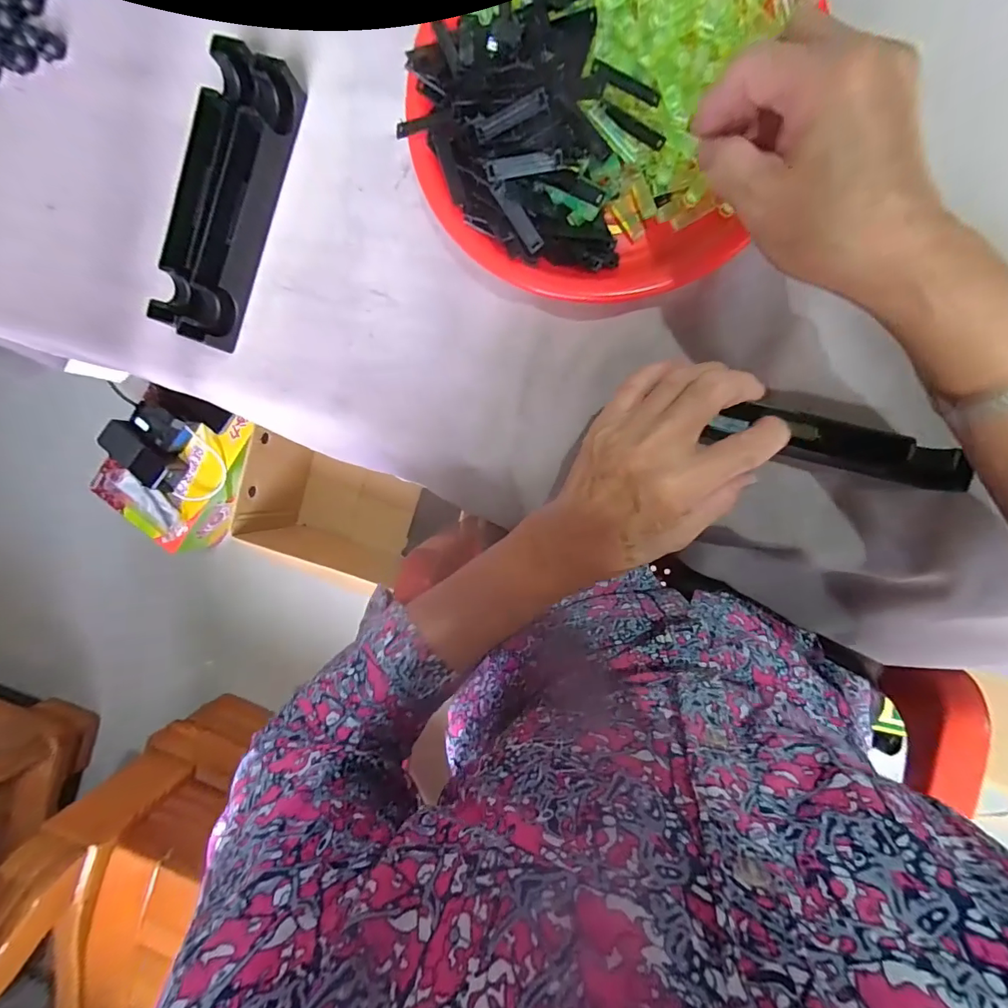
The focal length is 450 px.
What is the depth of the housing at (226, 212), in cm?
33.2
